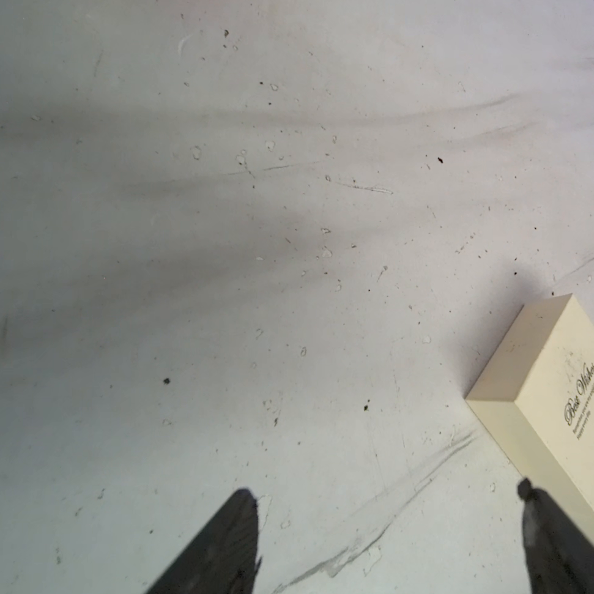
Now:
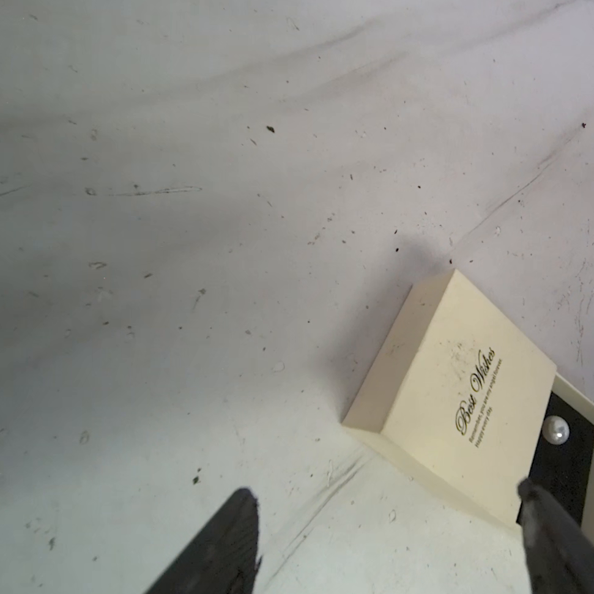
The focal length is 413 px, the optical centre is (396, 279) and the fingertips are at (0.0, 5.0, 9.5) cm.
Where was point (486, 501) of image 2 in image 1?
[582, 486]
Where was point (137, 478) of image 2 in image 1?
[330, 392]
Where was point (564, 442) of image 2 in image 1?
out of view
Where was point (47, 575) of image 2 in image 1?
[270, 444]
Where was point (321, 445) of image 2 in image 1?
[448, 411]
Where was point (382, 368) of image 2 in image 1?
[503, 360]
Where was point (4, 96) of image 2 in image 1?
[288, 102]
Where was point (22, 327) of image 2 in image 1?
[278, 261]
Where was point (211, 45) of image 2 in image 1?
[410, 92]
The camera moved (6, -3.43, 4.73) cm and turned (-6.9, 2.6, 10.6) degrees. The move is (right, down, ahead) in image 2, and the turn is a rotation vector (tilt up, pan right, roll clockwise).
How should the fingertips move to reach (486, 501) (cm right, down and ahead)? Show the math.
Same point in image 1: (582, 486)
Lens distortion: small
Without the rotation = (582, 486) rotated by (6.9, -2.6, -10.6) degrees = (580, 391)
Disparity in y = 391 - 501 = -110 px
Pixels from centre = 391 - 279 = 112 px
Depth = (focal length * move down - pixels from centre * move ahead) / disparity = (413 * (-3.43) - 112 * 4.73) / (-110) = (-1416.59 - 529.76) / (-110) = -1946.35 / (-110) = 17.7 cm
Right of the camera ≈ 3.9 cm
Down from the camera ≈ 9.0 cm
From the fingertips = (right, down, depth) - fingertips = (3.9, 9.0, 17.7) - (0.0, 5.0, 9.5) = (3.9, 4.0, 8.2) cm
Between the fingers? no
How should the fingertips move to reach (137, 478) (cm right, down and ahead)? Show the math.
Same point in image 1: (330, 392)
Lens distortion: small
Without the rotation = (330, 392) rotated by (6.9, -2.6, -10.6) degrees = (330, 352)
Disparity in x = 330 - 137 = 193 px
Pixels from centre = 330 - 396 = -66 px
Depth = (focal length * move right - pixels from centre * move ahead) / disparity = (413 * 6 - (-66) * 4.73) / 193 = (2478 - (-312.18)) / 193 = 2790.18 / 193 = 14.5 cm
Right of the camera ≈ -9.1 cm
Down from the camera ≈ 6.5 cm
From the fingertips = (right, down, depth) - fingertips = (-9.1, 6.5, 14.5) - (0.0, 5.0, 9.5) = (-9.1, 1.5, 5.0) cm
Between the fingers? no
